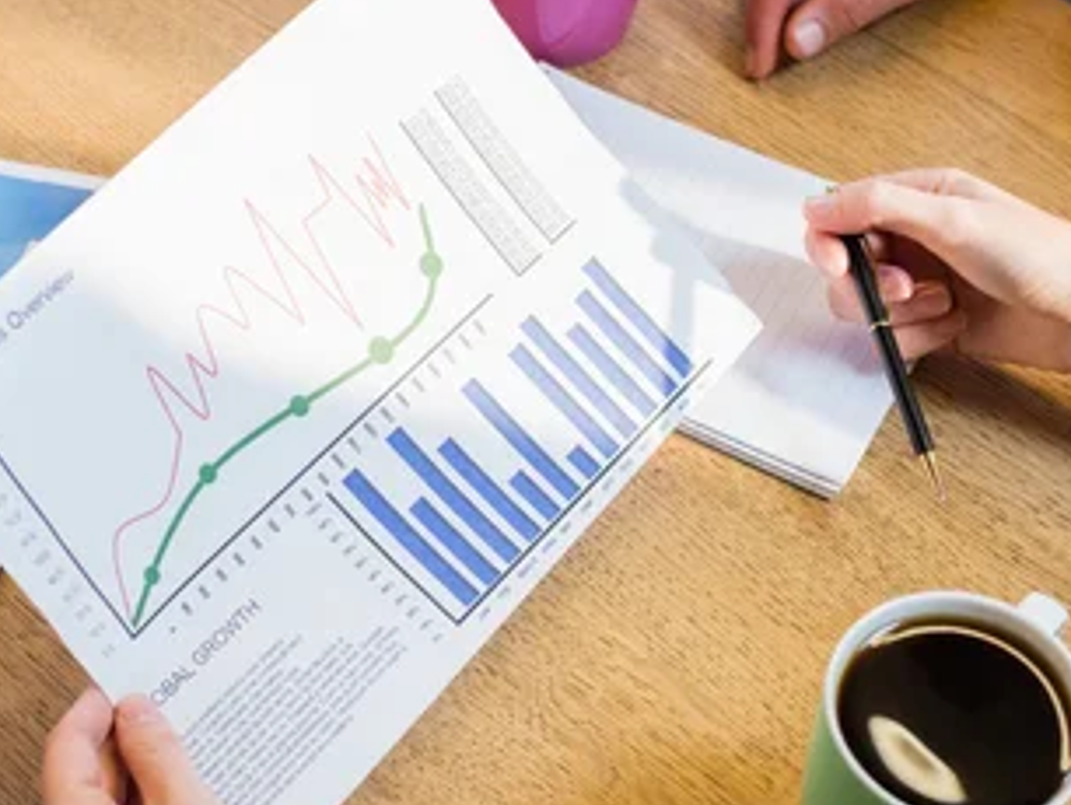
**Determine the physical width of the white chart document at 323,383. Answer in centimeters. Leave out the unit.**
20.7

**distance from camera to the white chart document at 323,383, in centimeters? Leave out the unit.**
94.0

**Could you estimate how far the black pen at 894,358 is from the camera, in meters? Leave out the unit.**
0.972

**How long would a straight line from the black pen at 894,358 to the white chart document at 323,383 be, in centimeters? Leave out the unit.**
21.2

